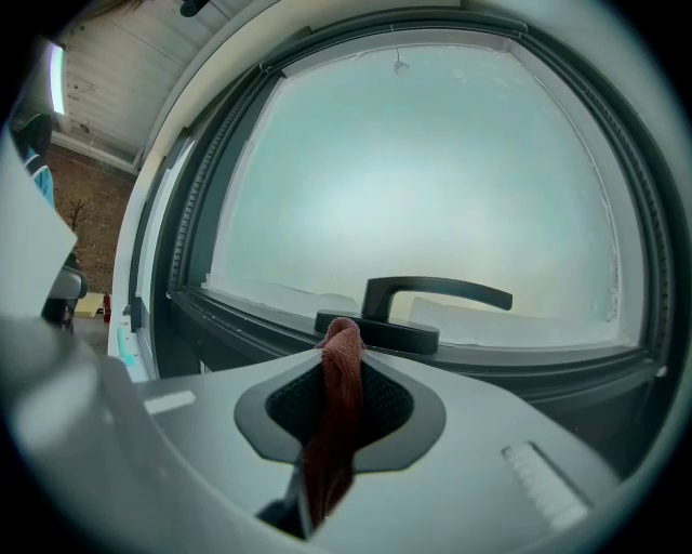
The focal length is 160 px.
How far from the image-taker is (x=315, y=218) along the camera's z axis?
222mm

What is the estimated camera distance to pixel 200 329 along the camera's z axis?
0.195 meters

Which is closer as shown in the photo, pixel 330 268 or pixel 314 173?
pixel 330 268

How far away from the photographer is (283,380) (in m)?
0.062

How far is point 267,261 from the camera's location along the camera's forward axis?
0.246 metres

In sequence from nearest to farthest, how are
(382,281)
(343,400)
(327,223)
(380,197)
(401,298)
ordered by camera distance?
(343,400), (382,281), (401,298), (380,197), (327,223)

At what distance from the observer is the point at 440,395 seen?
0.167ft

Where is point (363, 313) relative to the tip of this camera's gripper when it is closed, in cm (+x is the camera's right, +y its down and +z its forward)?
(2.4, -1.5, 4.2)

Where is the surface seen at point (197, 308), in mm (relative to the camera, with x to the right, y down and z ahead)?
(-222, 55, 193)

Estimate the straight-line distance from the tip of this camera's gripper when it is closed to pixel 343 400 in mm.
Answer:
35

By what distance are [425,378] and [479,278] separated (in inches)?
5.34

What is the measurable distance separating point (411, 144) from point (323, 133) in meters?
0.160

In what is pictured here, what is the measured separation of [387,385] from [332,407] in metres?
0.041

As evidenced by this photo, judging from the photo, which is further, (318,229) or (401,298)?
(318,229)

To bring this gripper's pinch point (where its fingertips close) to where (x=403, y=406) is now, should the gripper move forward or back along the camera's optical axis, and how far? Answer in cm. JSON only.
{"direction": "back", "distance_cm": 5.2}

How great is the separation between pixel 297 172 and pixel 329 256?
0.168 metres

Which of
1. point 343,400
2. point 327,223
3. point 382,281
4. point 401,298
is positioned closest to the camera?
point 343,400

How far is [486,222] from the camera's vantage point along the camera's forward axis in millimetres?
144

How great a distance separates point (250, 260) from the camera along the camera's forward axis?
26.4 cm

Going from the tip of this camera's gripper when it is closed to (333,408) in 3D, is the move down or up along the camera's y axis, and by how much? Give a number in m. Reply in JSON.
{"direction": "down", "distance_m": 0.028}

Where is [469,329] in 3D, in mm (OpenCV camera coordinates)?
(128, 59, 139)

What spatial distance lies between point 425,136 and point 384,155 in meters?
0.067

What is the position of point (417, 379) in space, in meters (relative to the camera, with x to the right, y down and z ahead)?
(0.033, 0.048, 0.063)

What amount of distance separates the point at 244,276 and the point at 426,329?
0.287 meters

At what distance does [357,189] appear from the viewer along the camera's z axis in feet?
0.665

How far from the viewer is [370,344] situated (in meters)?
0.133

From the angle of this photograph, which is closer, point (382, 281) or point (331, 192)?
point (382, 281)
